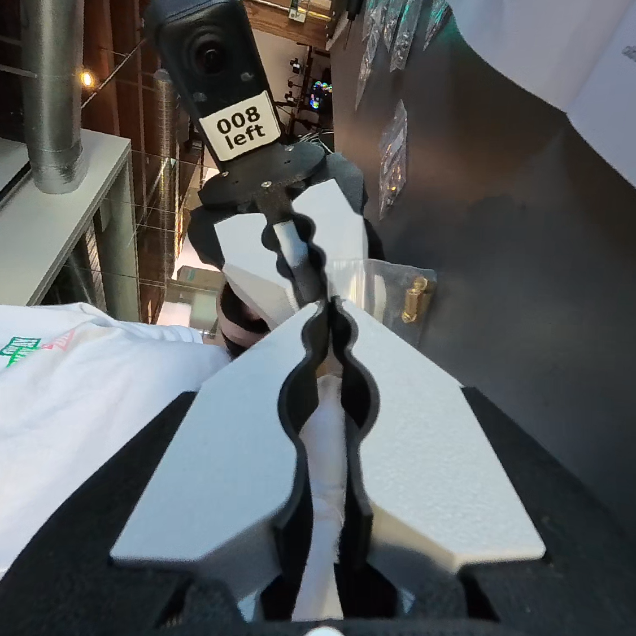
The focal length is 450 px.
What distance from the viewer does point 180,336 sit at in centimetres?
37.7

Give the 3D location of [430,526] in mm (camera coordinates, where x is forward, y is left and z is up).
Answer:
(66, -17, -32)

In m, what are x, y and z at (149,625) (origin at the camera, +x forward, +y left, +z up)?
(0.055, 0.021, -0.039)

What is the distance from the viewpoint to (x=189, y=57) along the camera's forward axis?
0.222 metres

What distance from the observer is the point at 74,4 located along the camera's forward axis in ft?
9.654

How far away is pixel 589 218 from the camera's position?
10.9 cm

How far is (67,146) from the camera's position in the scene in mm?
3498

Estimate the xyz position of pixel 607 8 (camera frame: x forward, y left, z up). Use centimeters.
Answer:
(11.2, -7.0, 7.4)

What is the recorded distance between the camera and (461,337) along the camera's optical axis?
6.35 inches

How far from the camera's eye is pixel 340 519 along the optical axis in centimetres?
24.5

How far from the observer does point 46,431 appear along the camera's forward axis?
269 millimetres

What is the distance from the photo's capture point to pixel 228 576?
0.214 ft
